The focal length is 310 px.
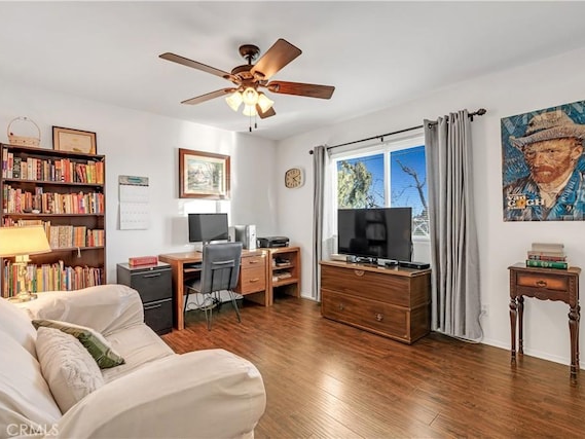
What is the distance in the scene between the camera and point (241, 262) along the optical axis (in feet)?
12.7

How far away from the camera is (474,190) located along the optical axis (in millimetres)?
2968

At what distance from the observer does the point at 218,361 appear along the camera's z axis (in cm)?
92

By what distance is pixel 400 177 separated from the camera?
11.9ft

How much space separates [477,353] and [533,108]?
2146mm

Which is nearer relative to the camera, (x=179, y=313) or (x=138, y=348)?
(x=138, y=348)

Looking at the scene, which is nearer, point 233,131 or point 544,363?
point 544,363

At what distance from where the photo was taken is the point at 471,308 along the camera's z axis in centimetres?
288

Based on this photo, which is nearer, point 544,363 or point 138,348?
point 138,348

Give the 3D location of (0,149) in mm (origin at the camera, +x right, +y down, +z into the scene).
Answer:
(-2450, -587, 2629)

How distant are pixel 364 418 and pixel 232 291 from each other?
2.51 meters

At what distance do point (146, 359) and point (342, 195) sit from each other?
3173mm

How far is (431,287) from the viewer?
3.18 metres

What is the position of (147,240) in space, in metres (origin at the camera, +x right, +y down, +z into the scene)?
(-1.73, 0.24, 3.73)

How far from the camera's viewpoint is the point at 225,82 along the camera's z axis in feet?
9.53

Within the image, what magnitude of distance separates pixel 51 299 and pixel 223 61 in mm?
2087

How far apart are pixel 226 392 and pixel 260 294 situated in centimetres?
351

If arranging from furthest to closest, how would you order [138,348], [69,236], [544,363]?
[69,236]
[544,363]
[138,348]

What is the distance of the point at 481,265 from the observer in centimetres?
293

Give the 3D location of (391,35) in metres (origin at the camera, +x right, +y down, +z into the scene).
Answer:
(0.69, -1.29, 2.19)

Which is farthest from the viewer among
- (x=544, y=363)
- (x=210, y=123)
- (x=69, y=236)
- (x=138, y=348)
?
(x=210, y=123)

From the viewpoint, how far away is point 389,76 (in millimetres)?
2838

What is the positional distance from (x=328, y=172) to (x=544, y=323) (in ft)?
9.20
